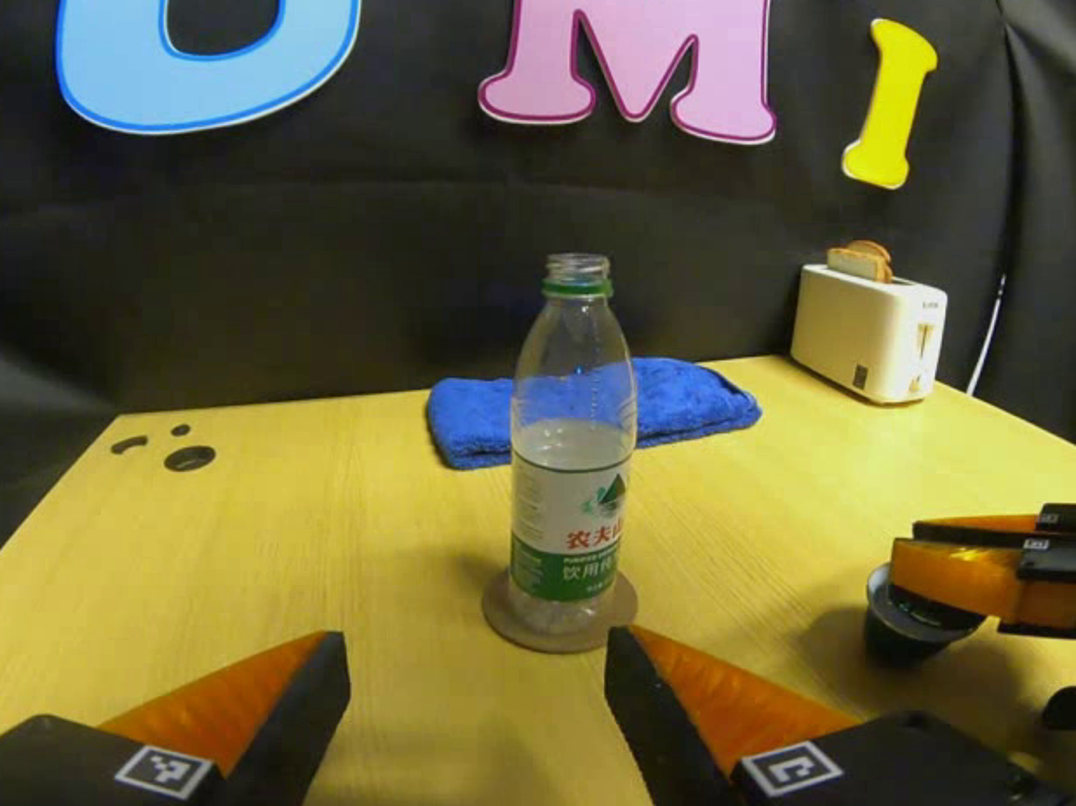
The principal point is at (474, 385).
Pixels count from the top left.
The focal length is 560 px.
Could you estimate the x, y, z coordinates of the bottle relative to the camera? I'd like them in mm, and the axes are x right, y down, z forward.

(41, 14, 238)

